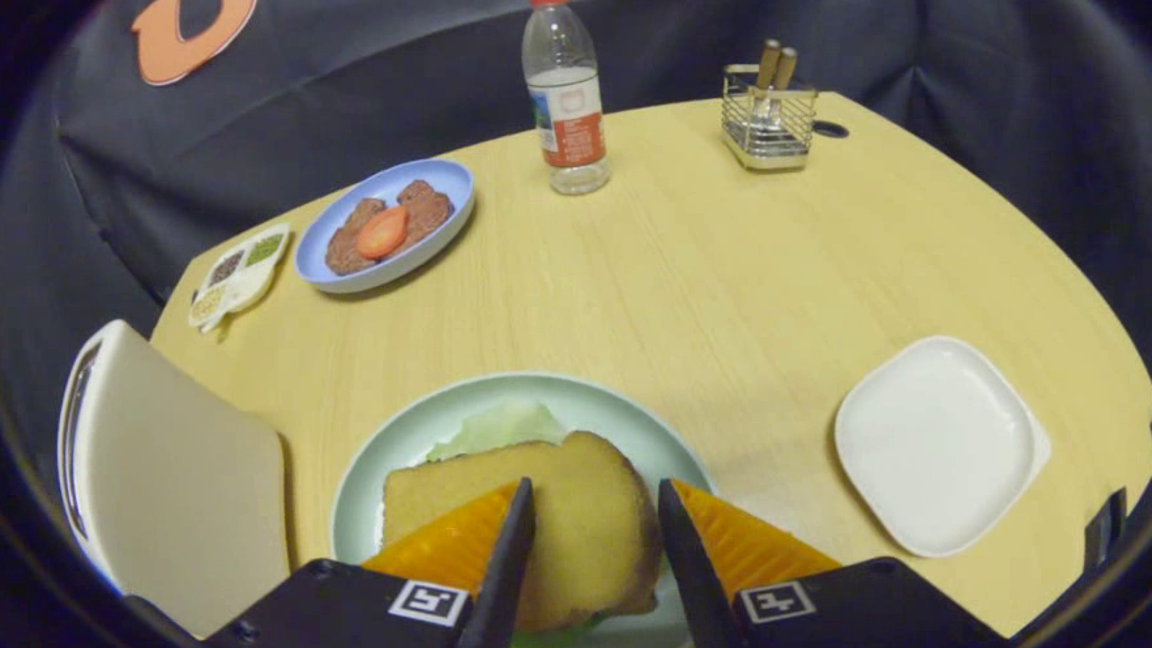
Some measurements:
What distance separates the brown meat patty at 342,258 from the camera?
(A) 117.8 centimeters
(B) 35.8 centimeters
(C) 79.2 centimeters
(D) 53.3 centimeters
B
